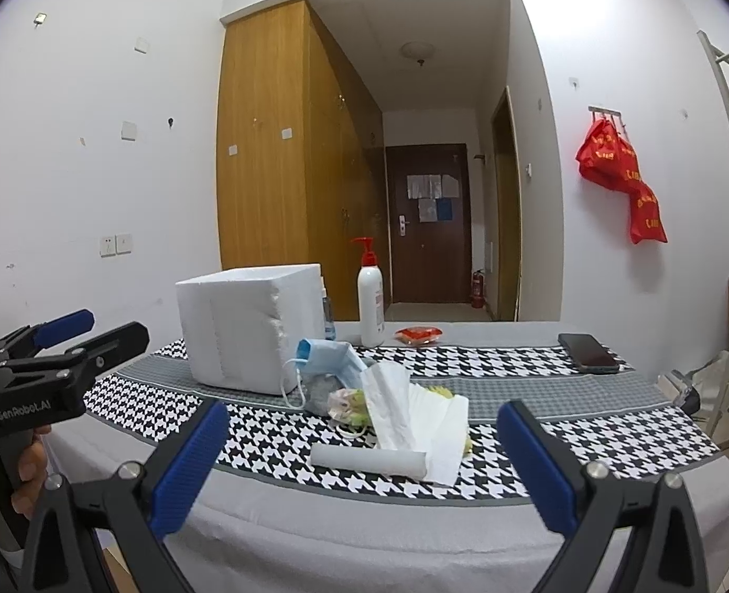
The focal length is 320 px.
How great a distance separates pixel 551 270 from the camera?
1449 millimetres

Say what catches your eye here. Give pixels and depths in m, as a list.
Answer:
- white foam box (251, 334): 0.403 m
- houndstooth cloth (598, 435): 0.256 m
- black phone (590, 352): 0.439 m
- red snack packet (417, 334): 0.582 m
- small yellow-green packet (352, 403): 0.345 m
- blue face mask (326, 357): 0.386 m

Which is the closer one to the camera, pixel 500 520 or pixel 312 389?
pixel 500 520

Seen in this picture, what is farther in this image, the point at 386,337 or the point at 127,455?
the point at 386,337

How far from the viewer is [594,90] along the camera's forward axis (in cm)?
103.0

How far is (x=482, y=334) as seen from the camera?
615 millimetres

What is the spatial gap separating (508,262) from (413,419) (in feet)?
9.16

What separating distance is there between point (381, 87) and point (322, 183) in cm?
204.1

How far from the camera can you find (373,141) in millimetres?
3269

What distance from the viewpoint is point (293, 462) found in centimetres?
27.8

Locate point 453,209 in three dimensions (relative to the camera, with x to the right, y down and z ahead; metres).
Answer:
(1.111, -1.092, 3.813)

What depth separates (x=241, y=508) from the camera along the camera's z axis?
8.32 inches

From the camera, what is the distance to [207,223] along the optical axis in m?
1.67

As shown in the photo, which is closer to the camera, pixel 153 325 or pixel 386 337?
pixel 386 337

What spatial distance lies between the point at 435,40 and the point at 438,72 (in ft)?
2.09

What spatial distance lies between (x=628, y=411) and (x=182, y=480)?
44.3cm

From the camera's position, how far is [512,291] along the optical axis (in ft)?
9.11

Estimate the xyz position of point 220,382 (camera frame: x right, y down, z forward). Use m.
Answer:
(-0.215, 0.127, 0.434)
